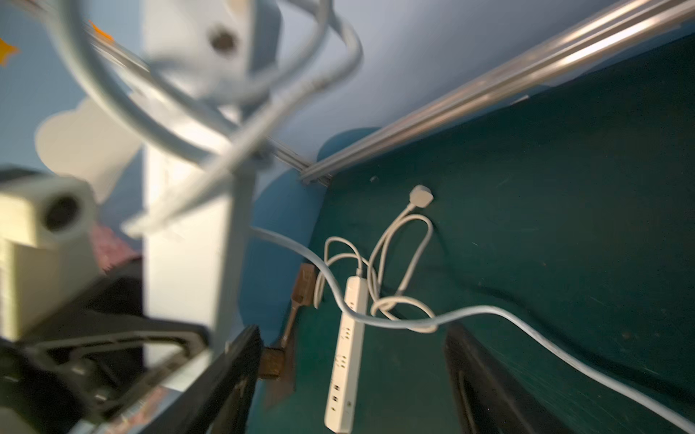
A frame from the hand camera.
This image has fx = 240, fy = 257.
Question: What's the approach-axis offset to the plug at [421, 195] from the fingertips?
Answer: Approx. 333 mm.

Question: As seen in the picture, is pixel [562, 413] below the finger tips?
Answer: Yes.

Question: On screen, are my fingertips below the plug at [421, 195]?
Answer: Yes.

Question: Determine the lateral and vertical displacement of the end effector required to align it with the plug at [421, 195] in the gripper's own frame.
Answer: 127 mm to the right, then 91 mm down.

